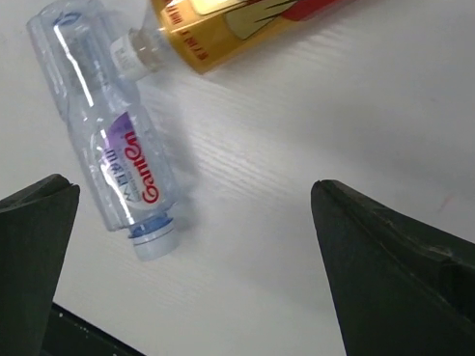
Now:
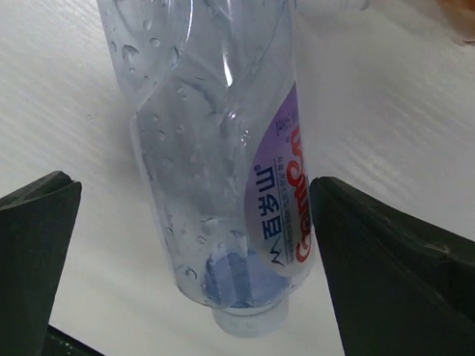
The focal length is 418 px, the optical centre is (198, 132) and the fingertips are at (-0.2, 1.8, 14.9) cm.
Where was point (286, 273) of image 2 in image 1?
[139, 207]
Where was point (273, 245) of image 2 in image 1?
[125, 190]
